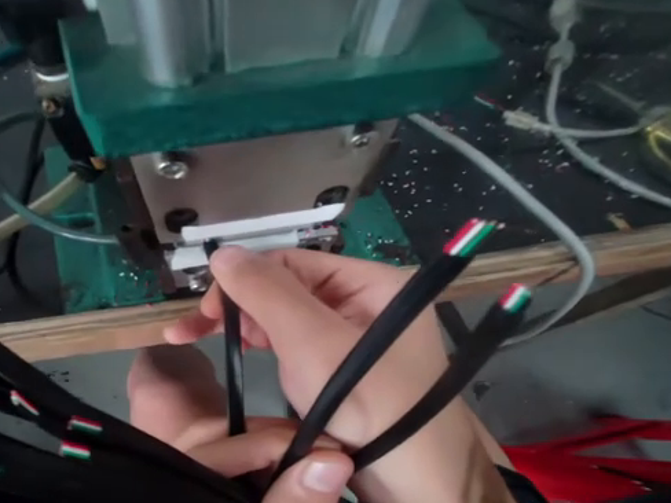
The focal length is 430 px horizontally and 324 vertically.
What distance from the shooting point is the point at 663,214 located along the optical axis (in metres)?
0.33

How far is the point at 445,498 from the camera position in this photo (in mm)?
125

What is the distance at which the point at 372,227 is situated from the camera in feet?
0.84

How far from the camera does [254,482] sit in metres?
0.11

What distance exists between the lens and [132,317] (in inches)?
7.31

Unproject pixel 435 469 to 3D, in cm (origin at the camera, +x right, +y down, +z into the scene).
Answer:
(3.1, 8.5, 12.4)

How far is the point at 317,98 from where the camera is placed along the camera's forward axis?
0.318 feet

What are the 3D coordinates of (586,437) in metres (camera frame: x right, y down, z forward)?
(0.437, 0.438, 0.820)

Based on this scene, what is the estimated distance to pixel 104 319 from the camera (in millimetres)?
182

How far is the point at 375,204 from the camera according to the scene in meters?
0.27

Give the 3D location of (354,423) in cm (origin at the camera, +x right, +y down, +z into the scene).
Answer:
(0.7, 6.5, 12.1)

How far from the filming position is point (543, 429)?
3.187 ft
